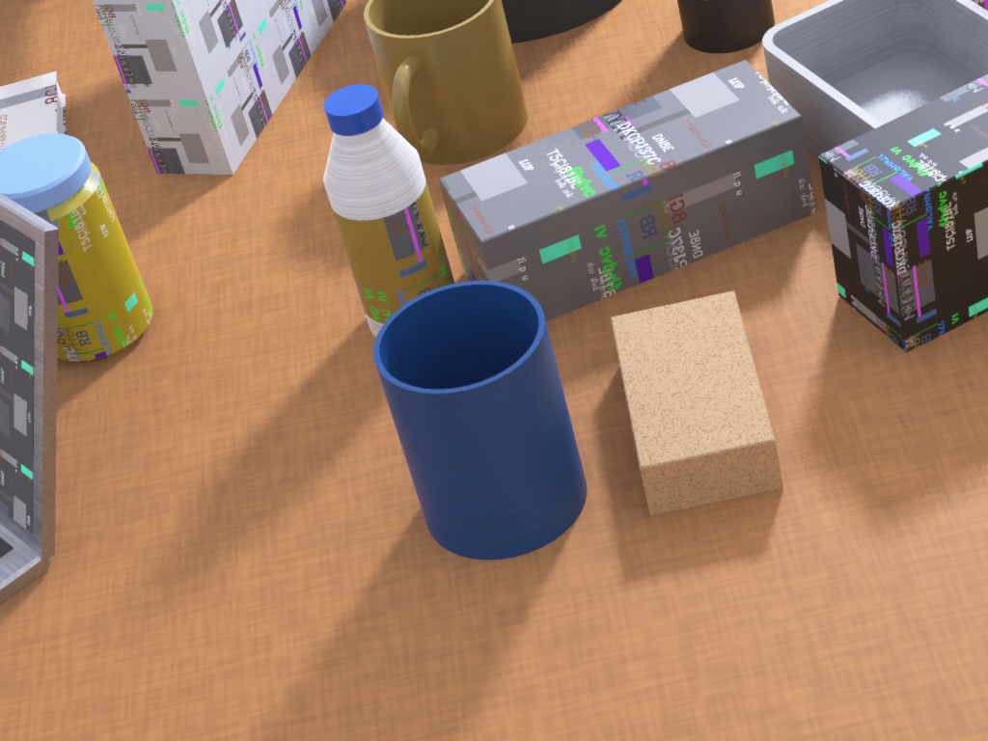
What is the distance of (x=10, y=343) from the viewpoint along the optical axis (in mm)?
1135

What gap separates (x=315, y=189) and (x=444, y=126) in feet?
0.310

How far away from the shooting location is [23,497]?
1.159m

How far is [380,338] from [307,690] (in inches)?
6.85

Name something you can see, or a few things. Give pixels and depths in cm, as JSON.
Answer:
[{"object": "mug", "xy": [448, 75], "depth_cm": 134.4}]

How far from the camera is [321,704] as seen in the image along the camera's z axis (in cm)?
105.0

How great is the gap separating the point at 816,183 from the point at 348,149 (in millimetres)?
287

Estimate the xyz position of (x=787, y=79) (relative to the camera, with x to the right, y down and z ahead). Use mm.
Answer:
(173, -171, 1295)

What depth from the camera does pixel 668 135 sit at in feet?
4.053

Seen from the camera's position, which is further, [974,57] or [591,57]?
[591,57]

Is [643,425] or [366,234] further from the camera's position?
[366,234]

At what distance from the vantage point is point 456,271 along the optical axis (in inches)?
51.03

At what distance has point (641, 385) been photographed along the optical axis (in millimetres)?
1129

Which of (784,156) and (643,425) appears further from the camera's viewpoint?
(784,156)

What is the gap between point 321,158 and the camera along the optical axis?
142.3cm

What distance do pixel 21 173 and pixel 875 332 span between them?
0.484 meters

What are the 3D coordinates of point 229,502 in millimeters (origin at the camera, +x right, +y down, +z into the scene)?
(-142, 71, 1179)

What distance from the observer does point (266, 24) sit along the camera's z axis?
4.798 feet
